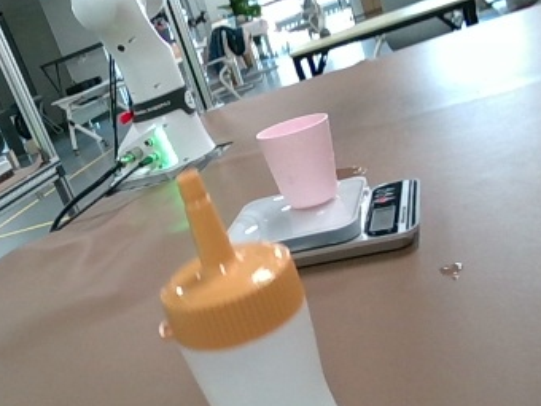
- need width of the pink cup
Reply in plain English.
- The physical width of the pink cup comes out to 6.6 cm.
- Camera distance of the scale at [368, 222]? Reply in plain English.
- In camera coordinates, the scale at [368, 222] has a depth of 59.9 cm.
- which one closer to camera, the pink cup or the bottle? Reply in plain English.
- Of the pink cup and the bottle, the shallower in depth is the bottle.
- Between the bottle at [236, 314] and the scale at [368, 222], how far is it? Reply in plain English.
- Measured point to point, the scale at [368, 222] and the bottle at [236, 314] are 41.1 cm apart.
